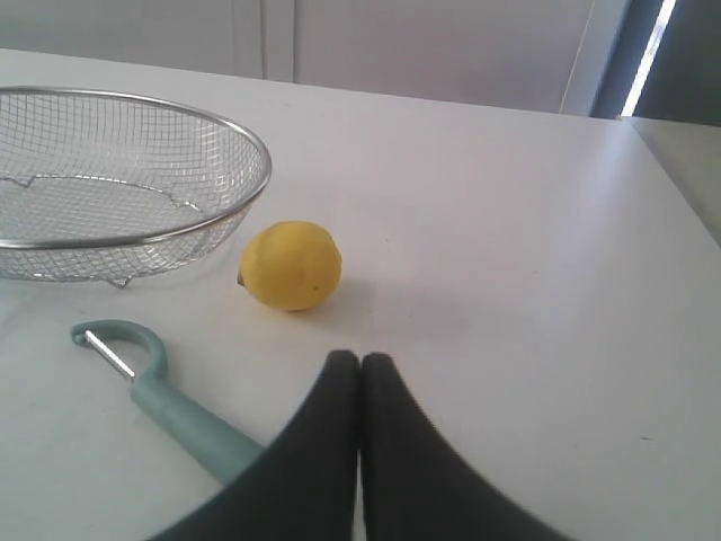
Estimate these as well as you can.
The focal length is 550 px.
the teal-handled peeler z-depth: 289 mm
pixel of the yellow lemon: 292,264
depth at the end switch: end switch not visible
